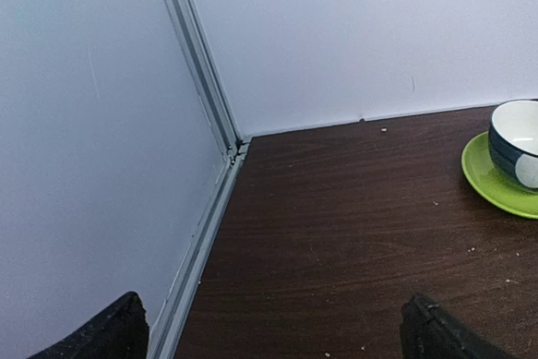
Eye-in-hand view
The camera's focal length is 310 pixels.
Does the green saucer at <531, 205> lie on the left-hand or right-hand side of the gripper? Going by the photo, right.
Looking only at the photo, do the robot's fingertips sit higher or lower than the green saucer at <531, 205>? The robot's fingertips are lower in the photo.
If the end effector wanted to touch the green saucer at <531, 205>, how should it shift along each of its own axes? Shift 0.247 m to the right, 0.050 m down and 0.122 m forward.
